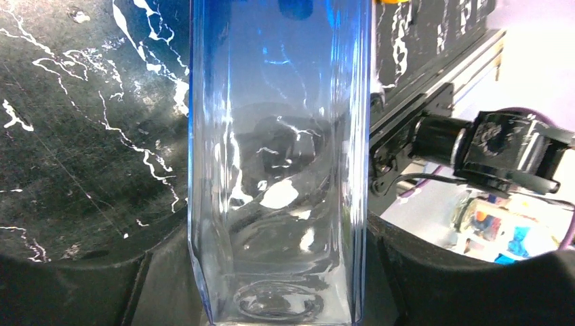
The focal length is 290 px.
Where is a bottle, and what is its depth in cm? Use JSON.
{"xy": [280, 113], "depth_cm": 9.4}
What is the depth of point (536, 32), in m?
0.474
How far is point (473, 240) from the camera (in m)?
0.693
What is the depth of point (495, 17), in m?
0.487
